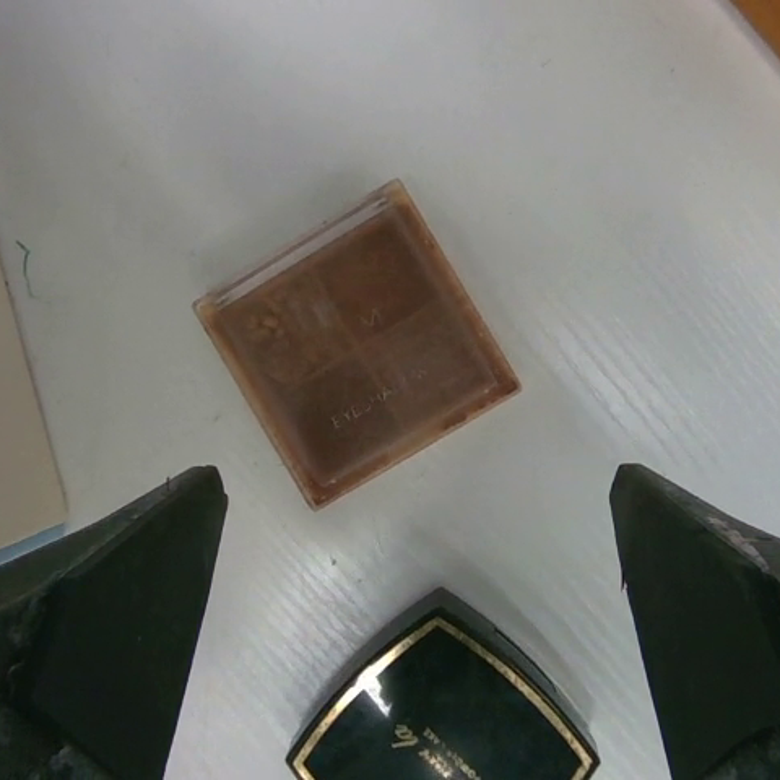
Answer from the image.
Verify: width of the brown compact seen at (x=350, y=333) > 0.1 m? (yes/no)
No.
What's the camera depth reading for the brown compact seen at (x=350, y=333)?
0.194 m.
